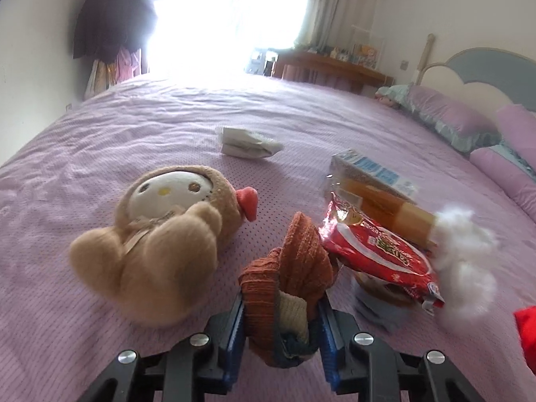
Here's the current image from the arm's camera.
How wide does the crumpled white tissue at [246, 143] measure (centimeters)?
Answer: Maybe 3.5 cm.
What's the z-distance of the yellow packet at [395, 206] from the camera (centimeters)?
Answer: Roughly 20.7 cm.
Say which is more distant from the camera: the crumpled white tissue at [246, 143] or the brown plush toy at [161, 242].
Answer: Looks like the crumpled white tissue.
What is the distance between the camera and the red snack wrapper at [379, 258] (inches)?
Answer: That's 5.2 in.
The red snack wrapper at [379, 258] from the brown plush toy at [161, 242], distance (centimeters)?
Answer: 11.5 cm or so.
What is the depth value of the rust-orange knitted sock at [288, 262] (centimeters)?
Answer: It's roughly 11.3 cm from the lens.
